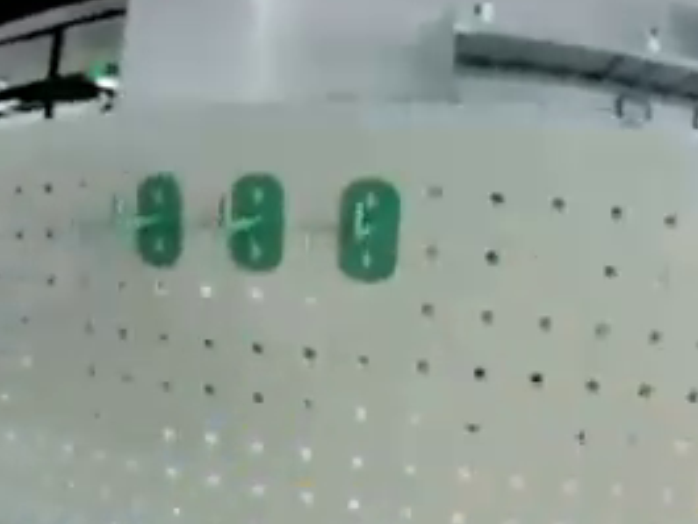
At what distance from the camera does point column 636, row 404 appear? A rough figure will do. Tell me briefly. 9 inches from the camera.
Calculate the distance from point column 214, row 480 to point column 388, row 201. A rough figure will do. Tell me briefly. Roughly 7 inches in a straight line.
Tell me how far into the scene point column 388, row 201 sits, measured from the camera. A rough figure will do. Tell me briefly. Maybe 9 inches.
